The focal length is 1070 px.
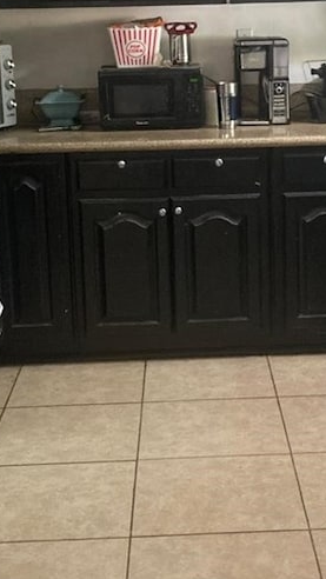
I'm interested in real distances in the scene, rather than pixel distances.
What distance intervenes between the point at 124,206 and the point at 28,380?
2.51 ft

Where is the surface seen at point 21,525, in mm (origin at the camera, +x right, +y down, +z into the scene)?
(-398, 666, 3106)

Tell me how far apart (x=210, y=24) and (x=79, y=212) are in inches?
43.1

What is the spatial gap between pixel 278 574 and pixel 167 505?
489mm

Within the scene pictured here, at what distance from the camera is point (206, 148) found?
4081 millimetres

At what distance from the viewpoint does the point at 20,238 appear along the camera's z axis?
13.7ft

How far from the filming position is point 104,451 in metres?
3.56

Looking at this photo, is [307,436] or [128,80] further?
[128,80]

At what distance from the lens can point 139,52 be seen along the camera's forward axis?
4.34m

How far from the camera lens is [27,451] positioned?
3.59 m

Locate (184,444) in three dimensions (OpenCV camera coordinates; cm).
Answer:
(7, 51, 358)

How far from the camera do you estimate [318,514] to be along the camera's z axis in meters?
3.07

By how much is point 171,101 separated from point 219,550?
6.54 feet

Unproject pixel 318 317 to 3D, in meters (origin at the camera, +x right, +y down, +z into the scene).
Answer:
(0.62, 0.11, 4.25)

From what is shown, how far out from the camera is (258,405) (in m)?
3.86

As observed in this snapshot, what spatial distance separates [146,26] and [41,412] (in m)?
1.61

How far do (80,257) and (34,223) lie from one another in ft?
0.73

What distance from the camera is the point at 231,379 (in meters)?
4.12

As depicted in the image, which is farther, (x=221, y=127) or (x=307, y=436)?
(x=221, y=127)

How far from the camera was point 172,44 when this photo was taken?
14.6 ft
